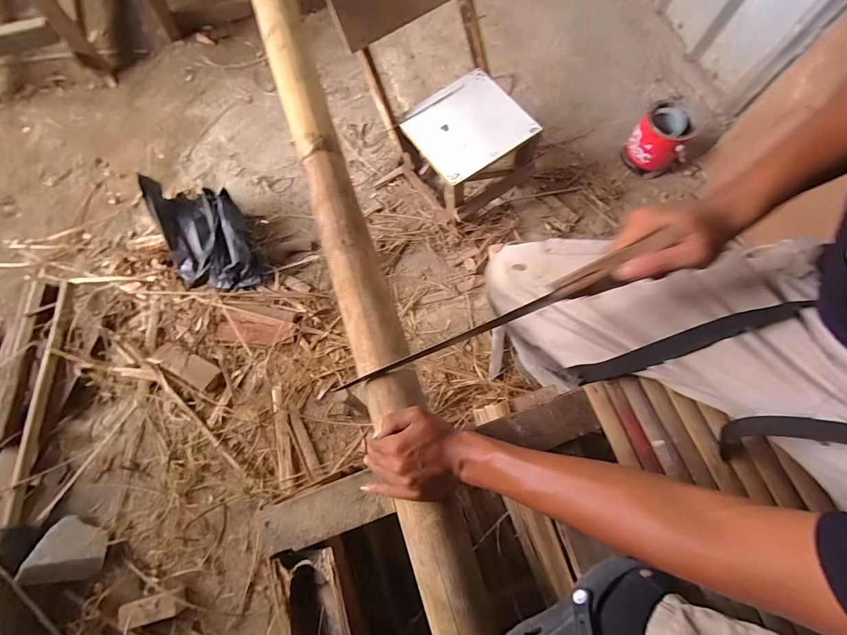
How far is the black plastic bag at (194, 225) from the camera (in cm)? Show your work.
Opposite edges: (137, 174), (263, 282)
Real span ~ 46.1 cm
Span in pixels = sqrt((263 - 137)**2 + (282 - 174)**2) = 166 px
Focal length ~ 390 px
Distance = focal length * real span / span in pixels = 390 * 46.1 / 166 = 108.3 cm
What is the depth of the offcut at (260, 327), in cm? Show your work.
Opposite edges: (219, 322), (294, 334)
Real span ~ 20.0 cm
Span in pixels = sqrt((294 - 219)**2 + (334 - 322)**2) = 76 px
Distance = focal length * real span / span in pixels = 390 * 20.0 / 76 = 102.6 cm
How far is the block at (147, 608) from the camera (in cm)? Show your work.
Opposite edges: (117, 622), (185, 598)
Real span ~ 15.2 cm
Span in pixels = sqrt((185 - 117)**2 + (622 - 598)**2) = 72 px
Distance = focal length * real span / span in pixels = 390 * 15.2 / 72 = 82.3 cm
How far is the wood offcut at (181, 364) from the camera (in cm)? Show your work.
Opposite edges: (156, 350), (218, 385)
Real span ~ 18.3 cm
Span in pixels = sqrt((218 - 156)**2 + (385 - 350)**2) = 71 px
Distance = focal length * real span / span in pixels = 390 * 18.3 / 71 = 100.5 cm
